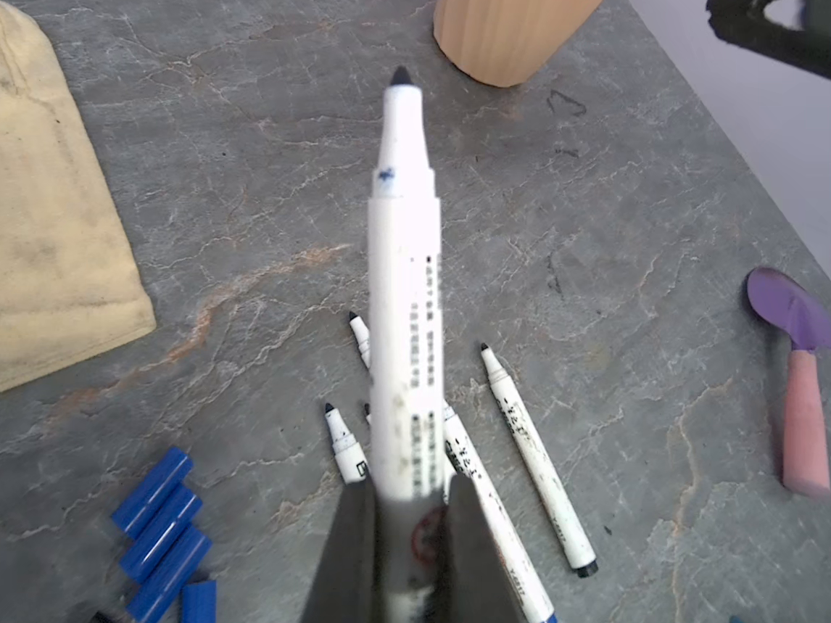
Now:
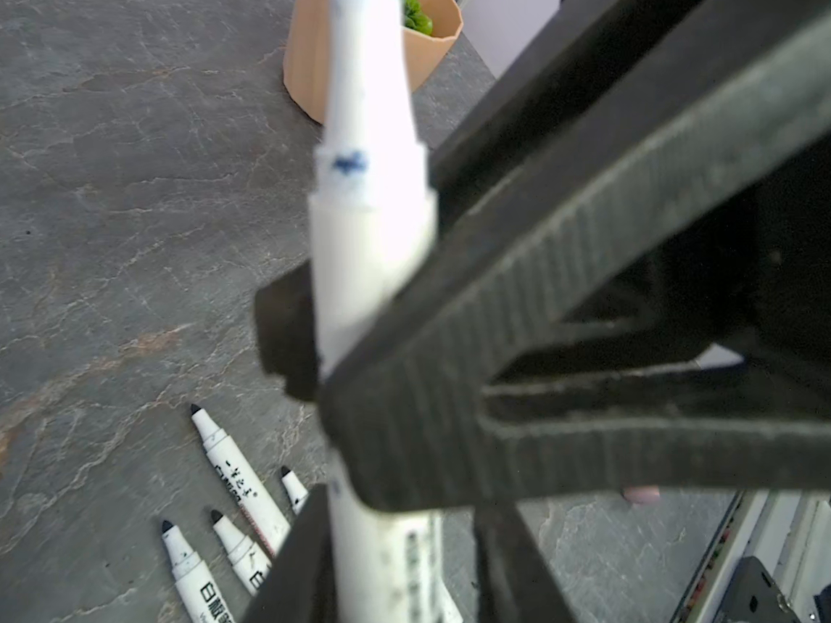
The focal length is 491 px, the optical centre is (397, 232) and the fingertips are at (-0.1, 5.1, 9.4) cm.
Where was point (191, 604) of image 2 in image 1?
[348, 476]
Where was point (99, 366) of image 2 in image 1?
[276, 269]
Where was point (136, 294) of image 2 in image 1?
[305, 213]
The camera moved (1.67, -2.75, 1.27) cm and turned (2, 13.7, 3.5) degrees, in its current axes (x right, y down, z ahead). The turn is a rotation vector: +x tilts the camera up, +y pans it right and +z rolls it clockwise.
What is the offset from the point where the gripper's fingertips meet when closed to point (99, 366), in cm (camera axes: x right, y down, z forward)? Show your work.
Match in image 1: (276, 269)
Lens distortion: small, but non-square pixels can throw off triangulation
Estimated depth ≈ 25.2 cm
Right of the camera ≈ -15.4 cm
Down from the camera ≈ 6.5 cm
From the fingertips = (right, down, depth) - fingertips = (-15.4, 6.5, 25.2) - (-0.1, 5.1, 9.4) = (-15.3, 1.4, 15.8) cm
Is that point where the fingertips would close? no
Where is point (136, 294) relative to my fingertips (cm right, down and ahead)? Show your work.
Match in image 1: (305, 213)
Lens distortion: small, but non-square pixels can throw off triangulation
Estimated depth ≈ 28.2 cm
Right of the camera ≈ -15.0 cm
Down from the camera ≈ 3.3 cm
From the fingertips = (right, down, depth) - fingertips = (-15.0, 3.3, 28.2) - (-0.1, 5.1, 9.4) = (-14.9, -1.8, 18.8) cm
Is that point where the fingertips would close? no
